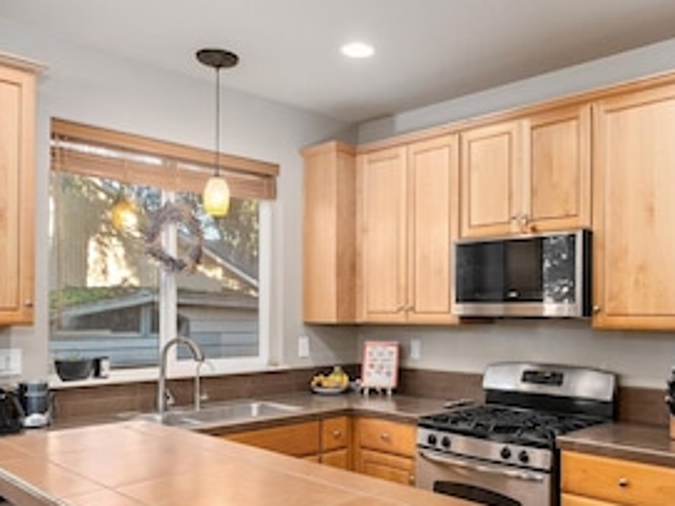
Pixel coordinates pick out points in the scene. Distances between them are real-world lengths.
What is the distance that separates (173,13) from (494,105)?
1.76 metres

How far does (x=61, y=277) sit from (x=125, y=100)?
0.92m

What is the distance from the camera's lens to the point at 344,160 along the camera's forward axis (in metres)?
4.09

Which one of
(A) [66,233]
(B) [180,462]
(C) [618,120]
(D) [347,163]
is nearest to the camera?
(B) [180,462]

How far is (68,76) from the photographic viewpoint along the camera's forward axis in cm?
336

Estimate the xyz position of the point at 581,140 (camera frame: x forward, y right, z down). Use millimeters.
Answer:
(3024, 1115, -499)

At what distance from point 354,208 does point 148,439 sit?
2642 millimetres

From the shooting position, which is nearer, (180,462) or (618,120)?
(180,462)

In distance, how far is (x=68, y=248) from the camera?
11.2 ft

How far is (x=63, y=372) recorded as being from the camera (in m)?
3.30

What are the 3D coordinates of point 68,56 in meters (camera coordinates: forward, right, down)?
(3.36, -1.22, -0.89)

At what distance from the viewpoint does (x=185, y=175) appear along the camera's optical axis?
3.79 metres

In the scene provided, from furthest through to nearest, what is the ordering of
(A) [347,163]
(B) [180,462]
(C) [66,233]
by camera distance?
(A) [347,163] → (C) [66,233] → (B) [180,462]

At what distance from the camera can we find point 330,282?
401 centimetres

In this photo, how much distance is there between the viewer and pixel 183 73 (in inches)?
147

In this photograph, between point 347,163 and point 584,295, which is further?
point 347,163

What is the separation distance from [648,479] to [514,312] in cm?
102

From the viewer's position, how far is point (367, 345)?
419 cm

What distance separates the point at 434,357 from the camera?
3.96m

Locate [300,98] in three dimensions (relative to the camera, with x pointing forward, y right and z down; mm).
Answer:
(4077, -194, -879)

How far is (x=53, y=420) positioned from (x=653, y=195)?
9.17ft

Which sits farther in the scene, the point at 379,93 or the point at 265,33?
the point at 379,93

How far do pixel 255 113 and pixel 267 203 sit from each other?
0.52 m
